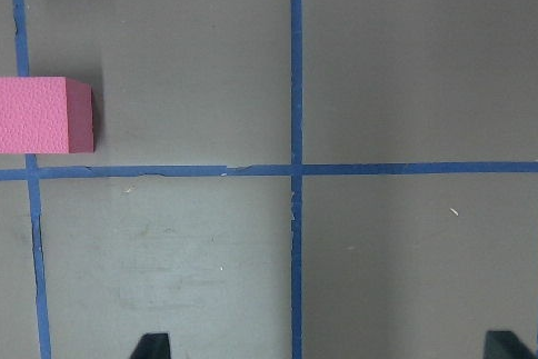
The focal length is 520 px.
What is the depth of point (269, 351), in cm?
50.3
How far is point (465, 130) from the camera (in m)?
0.475
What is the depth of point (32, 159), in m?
0.469
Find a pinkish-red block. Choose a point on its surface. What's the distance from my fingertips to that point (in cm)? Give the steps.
Where the fingertips would meet: pixel (326, 341), depth ≈ 15.9 cm
Pinkish-red block: pixel (41, 116), depth ≈ 40.6 cm
Ahead = object depth - fingertip depth = 40.6 - 15.9 = 24.7 cm
Right of the fingertips ≈ -20.5 cm
Down from the fingertips ≈ -11.6 cm
Total distance = √(ahead² + right² + down²) = √(24.7² + (-20.5)² + (-11.6)²) = 34.1 cm
